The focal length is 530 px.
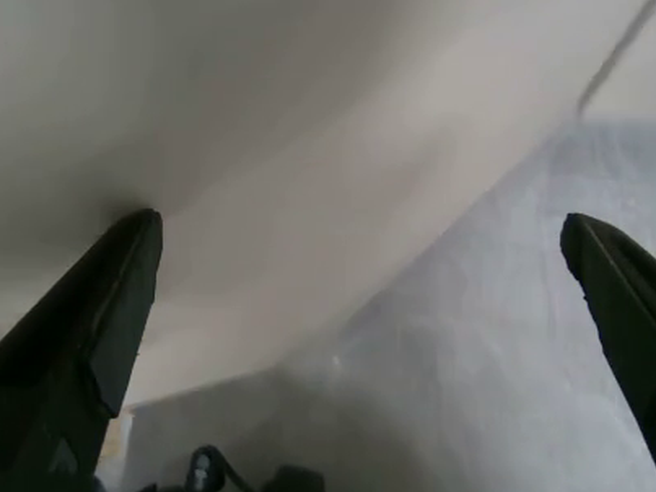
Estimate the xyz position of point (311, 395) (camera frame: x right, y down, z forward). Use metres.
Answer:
(-0.021, 0.188, 0.676)

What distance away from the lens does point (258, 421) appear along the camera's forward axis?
2.251 feet

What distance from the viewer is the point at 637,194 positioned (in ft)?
2.05

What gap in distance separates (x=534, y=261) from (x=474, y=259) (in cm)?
7.1

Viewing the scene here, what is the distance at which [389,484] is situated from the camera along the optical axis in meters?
0.64

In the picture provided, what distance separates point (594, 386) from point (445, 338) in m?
0.17

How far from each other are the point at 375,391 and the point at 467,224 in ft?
0.79

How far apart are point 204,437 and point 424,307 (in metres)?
0.33

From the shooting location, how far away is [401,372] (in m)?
0.66

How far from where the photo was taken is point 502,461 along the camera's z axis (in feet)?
2.03

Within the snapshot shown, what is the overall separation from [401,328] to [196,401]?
11.41 inches

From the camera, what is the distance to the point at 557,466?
605 mm

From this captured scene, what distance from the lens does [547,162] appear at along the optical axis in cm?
65.0

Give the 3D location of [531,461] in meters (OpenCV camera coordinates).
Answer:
(0.233, 0.247, 0.611)

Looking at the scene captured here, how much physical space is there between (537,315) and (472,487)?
0.706 ft

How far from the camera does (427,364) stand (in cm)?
65.2

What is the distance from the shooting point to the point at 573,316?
626 millimetres

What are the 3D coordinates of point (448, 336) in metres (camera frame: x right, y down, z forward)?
(0.147, 0.110, 0.652)
